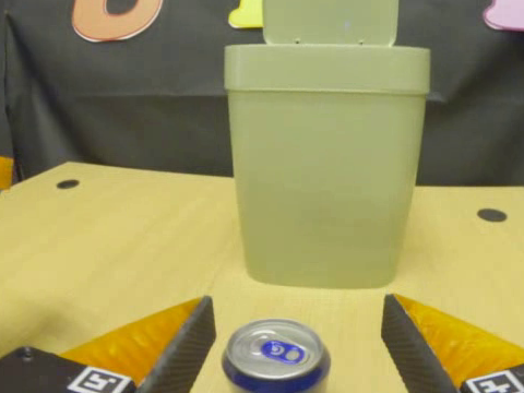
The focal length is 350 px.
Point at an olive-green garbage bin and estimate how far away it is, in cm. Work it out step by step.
Location: (323, 173)
Edge pixels: (228, 112), (424, 112)
Apparent size = 424 - 228 = 196 px
Actual size ≈ 18.2 cm
Distance = focal length · actual size / apparent size = 350 · 18.2 / 196 = 32.5 cm
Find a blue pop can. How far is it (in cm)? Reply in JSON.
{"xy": [276, 372], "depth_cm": 12.8}
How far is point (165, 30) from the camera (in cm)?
73.2
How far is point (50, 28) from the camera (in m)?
0.705
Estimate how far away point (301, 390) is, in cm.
12.8
